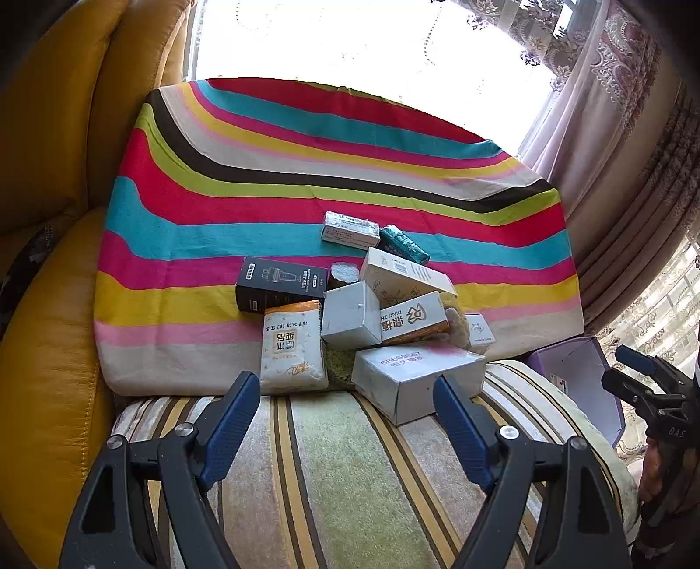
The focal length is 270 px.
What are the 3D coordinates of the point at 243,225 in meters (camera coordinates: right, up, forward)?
(-0.132, 0.100, 0.322)

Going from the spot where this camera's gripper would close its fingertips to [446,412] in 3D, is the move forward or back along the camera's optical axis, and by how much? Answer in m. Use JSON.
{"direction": "back", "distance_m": 0.034}

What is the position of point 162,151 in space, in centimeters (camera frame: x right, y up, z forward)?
(-25.1, 20.9, 26.4)

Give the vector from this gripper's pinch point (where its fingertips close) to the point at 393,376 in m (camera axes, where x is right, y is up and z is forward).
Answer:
(0.031, -0.012, 0.037)

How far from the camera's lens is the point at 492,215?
21.49 inches

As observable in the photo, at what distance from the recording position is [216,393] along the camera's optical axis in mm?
202

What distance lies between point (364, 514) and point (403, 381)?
85mm

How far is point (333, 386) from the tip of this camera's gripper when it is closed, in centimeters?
11.2

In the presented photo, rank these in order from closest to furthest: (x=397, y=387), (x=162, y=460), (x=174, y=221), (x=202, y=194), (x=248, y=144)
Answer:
(x=162, y=460), (x=397, y=387), (x=174, y=221), (x=202, y=194), (x=248, y=144)

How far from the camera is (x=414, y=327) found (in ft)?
0.71

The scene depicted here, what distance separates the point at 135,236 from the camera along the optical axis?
23.0 cm

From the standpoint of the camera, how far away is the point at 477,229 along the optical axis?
488 mm

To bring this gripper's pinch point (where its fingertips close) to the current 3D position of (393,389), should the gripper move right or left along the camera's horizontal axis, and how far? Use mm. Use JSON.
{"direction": "right", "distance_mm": 31}

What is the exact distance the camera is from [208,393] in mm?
201

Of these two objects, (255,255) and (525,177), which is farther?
(525,177)

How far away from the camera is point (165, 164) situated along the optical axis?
27.3 centimetres

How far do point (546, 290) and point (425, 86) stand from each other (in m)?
0.59

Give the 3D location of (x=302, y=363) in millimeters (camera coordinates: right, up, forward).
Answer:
(-32, -45, 198)

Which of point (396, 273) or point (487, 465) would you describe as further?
point (396, 273)

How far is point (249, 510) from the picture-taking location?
0.10 meters

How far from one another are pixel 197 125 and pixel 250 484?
510 millimetres

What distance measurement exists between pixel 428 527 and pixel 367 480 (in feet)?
0.15

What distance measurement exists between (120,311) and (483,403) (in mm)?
347

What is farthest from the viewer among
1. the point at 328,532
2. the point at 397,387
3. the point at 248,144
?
the point at 248,144

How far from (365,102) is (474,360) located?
0.62 m

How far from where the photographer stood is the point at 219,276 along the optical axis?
0.27m
